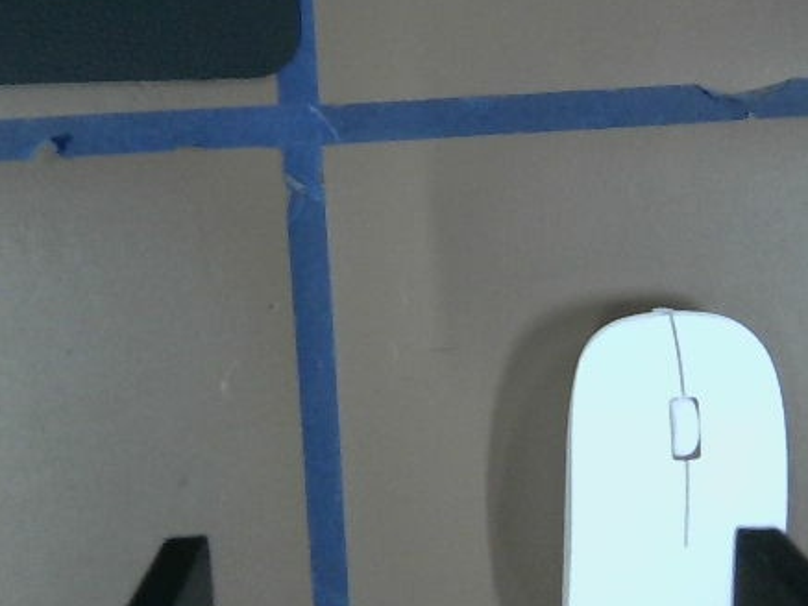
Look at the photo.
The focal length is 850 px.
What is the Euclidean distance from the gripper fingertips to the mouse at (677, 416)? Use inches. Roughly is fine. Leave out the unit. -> 3
